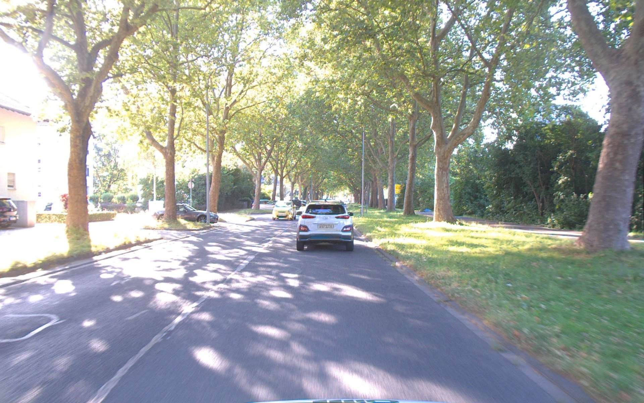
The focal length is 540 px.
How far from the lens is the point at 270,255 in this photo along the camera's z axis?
15219 mm

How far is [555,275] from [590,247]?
3.24 meters

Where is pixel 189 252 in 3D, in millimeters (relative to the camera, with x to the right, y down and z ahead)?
(-4076, 1529, 16032)

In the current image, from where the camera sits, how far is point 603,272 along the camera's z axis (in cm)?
957

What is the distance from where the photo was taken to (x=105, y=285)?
9.65 m

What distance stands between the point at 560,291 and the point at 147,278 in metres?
7.36

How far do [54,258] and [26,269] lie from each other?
1.45 m

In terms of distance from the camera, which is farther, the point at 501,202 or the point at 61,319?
the point at 501,202

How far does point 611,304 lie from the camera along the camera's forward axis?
6.86 m

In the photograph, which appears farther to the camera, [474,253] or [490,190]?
[490,190]

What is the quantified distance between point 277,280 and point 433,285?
116 inches

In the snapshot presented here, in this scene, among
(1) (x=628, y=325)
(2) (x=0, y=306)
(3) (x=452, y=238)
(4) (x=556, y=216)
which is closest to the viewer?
(1) (x=628, y=325)

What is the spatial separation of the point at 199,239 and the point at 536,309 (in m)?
15.8

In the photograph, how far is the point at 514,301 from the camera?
749 centimetres

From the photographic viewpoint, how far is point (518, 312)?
664cm

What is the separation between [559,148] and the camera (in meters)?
31.6

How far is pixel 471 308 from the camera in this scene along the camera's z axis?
758 centimetres

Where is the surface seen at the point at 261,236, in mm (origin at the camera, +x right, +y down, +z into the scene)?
(-2862, 1569, 23560)

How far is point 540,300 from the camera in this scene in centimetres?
732

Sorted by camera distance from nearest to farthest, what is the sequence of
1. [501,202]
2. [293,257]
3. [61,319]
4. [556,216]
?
[61,319] < [293,257] < [556,216] < [501,202]

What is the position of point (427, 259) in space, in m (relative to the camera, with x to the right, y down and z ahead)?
(2.34, 1.37, 12.61)

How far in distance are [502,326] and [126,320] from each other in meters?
4.67

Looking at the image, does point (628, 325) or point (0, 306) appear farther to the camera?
point (0, 306)
